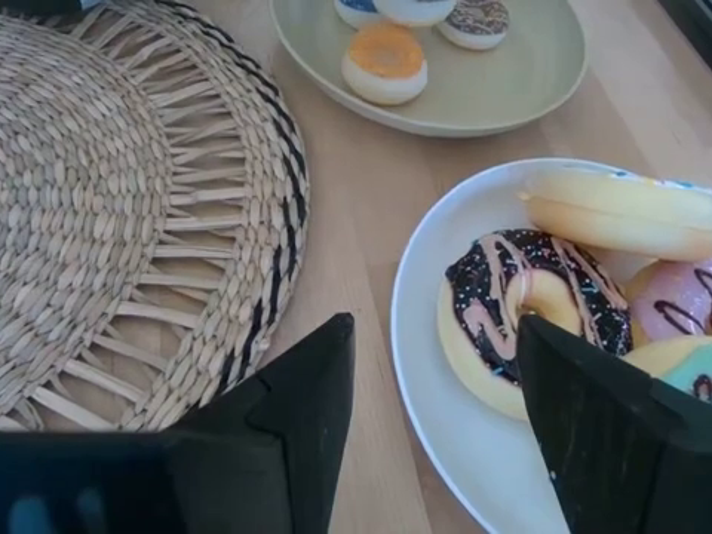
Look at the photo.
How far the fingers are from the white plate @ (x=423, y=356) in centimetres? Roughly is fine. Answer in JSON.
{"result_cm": 9}

